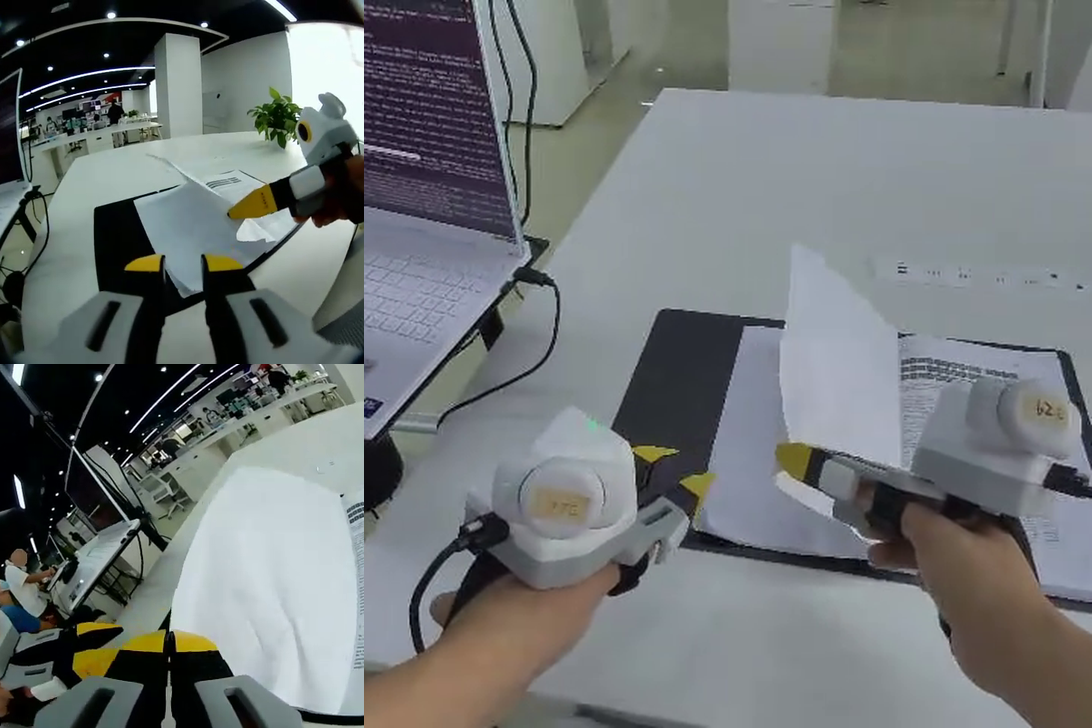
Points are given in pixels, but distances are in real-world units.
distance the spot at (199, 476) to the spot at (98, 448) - 10 feet
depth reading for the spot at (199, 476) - 8 feet
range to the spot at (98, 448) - 13 feet
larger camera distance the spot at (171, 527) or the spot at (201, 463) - the spot at (171, 527)
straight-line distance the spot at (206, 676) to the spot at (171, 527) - 10 feet
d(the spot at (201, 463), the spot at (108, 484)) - 7 feet
